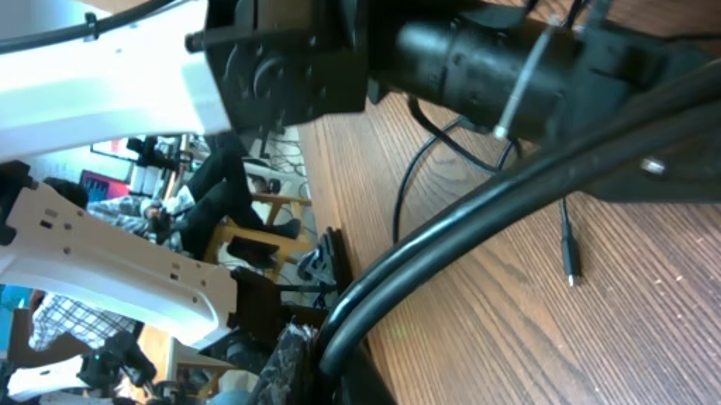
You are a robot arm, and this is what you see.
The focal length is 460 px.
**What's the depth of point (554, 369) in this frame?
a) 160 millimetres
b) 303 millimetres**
b

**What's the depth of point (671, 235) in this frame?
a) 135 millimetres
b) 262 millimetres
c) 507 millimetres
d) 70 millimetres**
b

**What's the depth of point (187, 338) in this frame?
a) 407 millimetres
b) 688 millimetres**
a

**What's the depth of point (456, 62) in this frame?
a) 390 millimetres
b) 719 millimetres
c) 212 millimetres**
c

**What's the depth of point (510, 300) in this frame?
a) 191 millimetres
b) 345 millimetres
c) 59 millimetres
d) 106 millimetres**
b

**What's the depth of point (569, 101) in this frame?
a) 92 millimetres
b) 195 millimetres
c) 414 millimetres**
b

